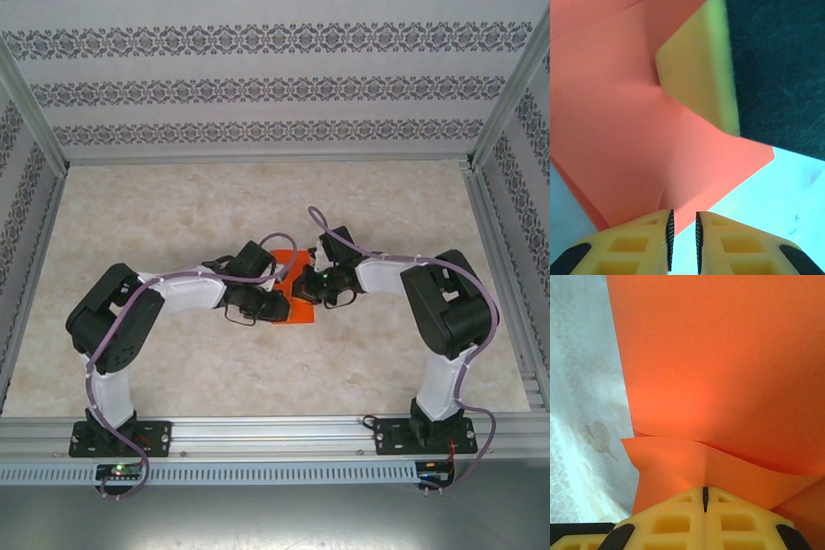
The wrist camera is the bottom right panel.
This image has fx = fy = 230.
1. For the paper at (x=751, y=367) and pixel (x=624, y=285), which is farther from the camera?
pixel (x=624, y=285)
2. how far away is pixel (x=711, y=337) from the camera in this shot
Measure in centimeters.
7.2 cm
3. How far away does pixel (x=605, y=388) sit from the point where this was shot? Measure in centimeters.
13.5 cm
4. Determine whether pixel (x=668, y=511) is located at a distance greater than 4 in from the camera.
no
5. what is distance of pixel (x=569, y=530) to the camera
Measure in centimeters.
12.1 cm
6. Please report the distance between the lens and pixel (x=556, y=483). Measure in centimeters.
32.1 cm
